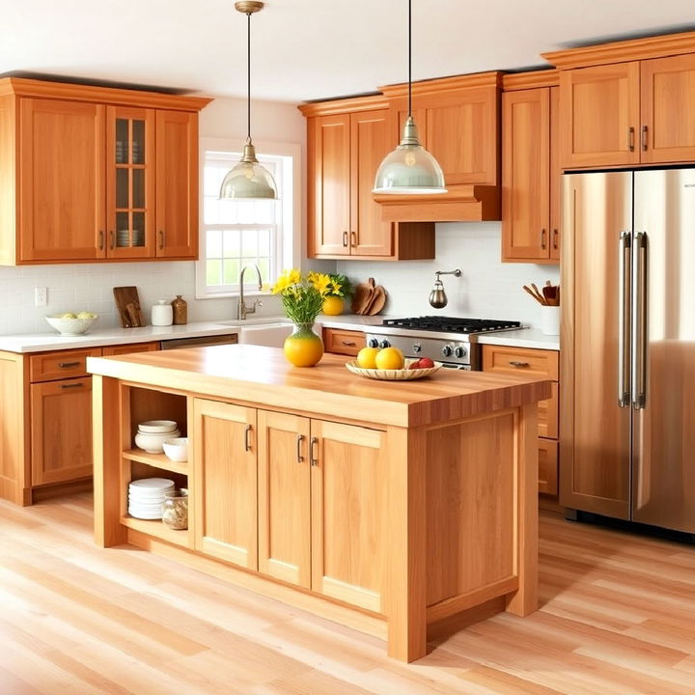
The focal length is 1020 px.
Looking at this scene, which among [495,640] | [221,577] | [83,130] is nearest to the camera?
[495,640]

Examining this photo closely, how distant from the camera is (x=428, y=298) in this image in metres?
7.36

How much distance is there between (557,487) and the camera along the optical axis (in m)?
5.84

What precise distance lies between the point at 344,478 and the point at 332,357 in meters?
1.17

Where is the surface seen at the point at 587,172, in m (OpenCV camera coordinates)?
(1.27, -0.93, 5.42)

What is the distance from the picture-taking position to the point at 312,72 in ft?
20.7

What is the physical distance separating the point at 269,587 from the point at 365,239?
11.3 feet

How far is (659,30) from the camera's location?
202 inches

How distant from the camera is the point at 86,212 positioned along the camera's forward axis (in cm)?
636

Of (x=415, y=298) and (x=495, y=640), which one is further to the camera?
(x=415, y=298)

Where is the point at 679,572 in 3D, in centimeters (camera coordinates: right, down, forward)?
(153, 104, 473)

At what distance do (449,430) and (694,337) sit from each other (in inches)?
68.9

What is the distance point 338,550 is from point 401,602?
0.40m

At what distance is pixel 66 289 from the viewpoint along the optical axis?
668cm

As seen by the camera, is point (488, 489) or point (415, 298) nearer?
point (488, 489)

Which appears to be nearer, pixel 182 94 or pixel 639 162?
pixel 639 162

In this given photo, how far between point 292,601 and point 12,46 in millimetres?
3232

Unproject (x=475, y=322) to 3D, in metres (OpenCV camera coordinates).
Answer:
(0.84, -0.16, 6.73)

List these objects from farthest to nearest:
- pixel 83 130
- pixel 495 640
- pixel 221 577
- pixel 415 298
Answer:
pixel 415 298 > pixel 83 130 > pixel 221 577 > pixel 495 640

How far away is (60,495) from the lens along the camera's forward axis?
20.4 ft

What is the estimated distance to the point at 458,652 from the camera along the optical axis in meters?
3.80

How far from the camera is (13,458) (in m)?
6.00

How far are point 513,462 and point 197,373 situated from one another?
55.8 inches
